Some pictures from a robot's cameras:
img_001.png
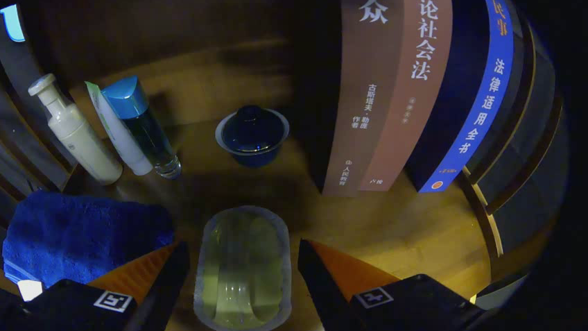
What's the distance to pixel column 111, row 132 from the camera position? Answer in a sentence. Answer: The distance from the camera to pixel column 111, row 132 comes out to 18.3 cm.
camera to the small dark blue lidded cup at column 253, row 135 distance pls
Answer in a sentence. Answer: The small dark blue lidded cup at column 253, row 135 appears at a camera distance of 21.6 cm.
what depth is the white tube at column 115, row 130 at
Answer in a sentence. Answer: Seen from the camera, the white tube at column 115, row 130 lies at a depth of 18.2 cm.
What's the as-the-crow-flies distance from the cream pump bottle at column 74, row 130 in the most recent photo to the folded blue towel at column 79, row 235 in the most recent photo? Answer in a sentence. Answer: Going straight from the cream pump bottle at column 74, row 130 in the most recent photo to the folded blue towel at column 79, row 235 in the most recent photo covers 13.8 cm.
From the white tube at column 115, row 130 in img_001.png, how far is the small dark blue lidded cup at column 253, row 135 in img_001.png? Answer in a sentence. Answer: The segment joining the white tube at column 115, row 130 in img_001.png and the small dark blue lidded cup at column 253, row 135 in img_001.png has a length of 15.0 cm.
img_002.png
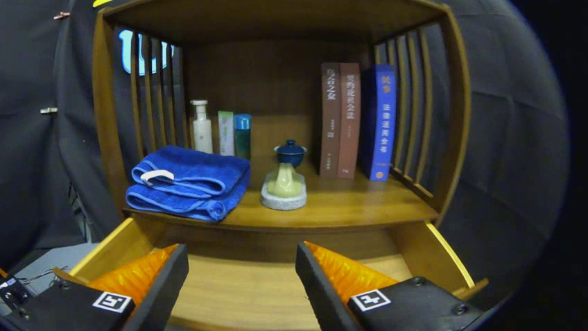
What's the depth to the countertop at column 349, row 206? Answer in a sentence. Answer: The estimated depth of the countertop at column 349, row 206 from the camera is 36.0 cm.
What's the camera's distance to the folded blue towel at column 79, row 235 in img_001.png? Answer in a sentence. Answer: The depth of the folded blue towel at column 79, row 235 in img_001.png is 11.3 cm.
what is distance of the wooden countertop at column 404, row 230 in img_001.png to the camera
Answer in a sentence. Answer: Relative to the camera, the wooden countertop at column 404, row 230 in img_001.png sits at a depth of 19.7 cm.
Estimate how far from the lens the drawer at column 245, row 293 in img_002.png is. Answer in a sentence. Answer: The scene depth at the drawer at column 245, row 293 in img_002.png is 28.4 cm.
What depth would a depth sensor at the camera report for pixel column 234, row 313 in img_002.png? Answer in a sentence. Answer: The z-distance from the camera to pixel column 234, row 313 in img_002.png is 24.2 cm.
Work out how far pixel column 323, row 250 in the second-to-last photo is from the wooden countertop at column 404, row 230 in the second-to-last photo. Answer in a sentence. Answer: The distance of pixel column 323, row 250 in the second-to-last photo from the wooden countertop at column 404, row 230 in the second-to-last photo is about 11.5 cm.
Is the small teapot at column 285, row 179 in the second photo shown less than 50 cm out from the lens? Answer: Yes.
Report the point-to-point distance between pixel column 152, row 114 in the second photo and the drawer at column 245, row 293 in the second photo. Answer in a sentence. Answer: The segment joining pixel column 152, row 114 in the second photo and the drawer at column 245, row 293 in the second photo has a length of 41.3 cm.
